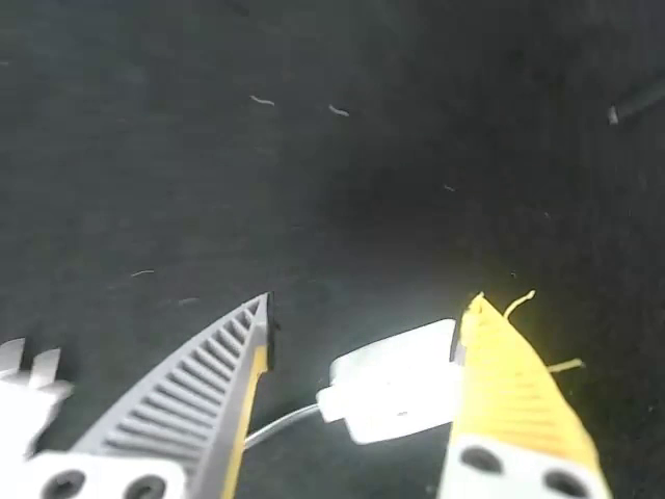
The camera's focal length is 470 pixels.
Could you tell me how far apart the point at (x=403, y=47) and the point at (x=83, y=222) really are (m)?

0.132 meters

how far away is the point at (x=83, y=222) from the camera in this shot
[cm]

17.1 centimeters

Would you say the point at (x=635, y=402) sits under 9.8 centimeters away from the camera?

no

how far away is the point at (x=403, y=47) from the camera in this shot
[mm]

173 millimeters

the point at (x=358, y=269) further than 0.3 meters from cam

no

